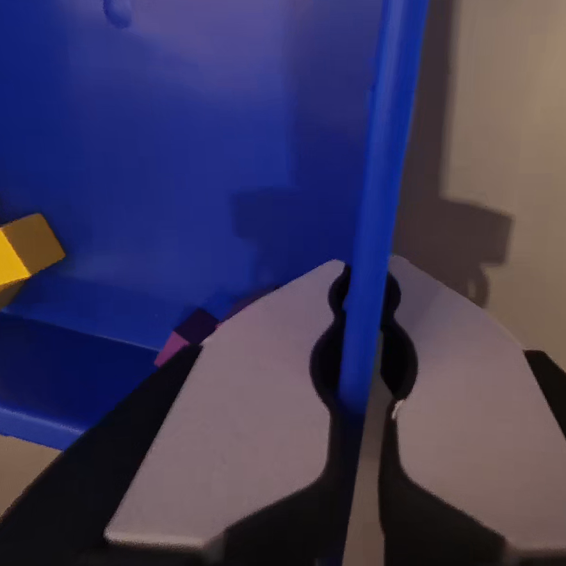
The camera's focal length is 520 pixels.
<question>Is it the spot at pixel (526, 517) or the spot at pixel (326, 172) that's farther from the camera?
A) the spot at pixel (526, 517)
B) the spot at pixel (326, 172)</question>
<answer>B</answer>
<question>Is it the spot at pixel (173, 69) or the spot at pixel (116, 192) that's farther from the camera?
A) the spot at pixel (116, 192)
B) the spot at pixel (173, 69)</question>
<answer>A</answer>
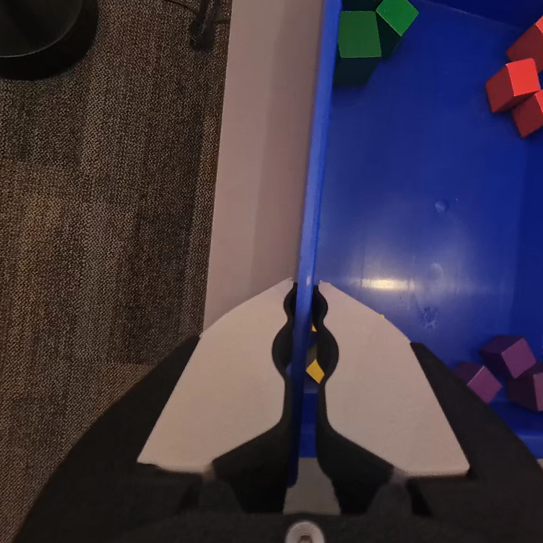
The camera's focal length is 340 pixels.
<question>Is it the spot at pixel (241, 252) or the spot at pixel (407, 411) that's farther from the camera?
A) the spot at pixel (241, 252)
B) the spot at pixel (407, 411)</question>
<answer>A</answer>
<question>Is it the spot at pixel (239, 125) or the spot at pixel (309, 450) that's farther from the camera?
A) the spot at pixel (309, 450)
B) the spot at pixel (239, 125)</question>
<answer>B</answer>
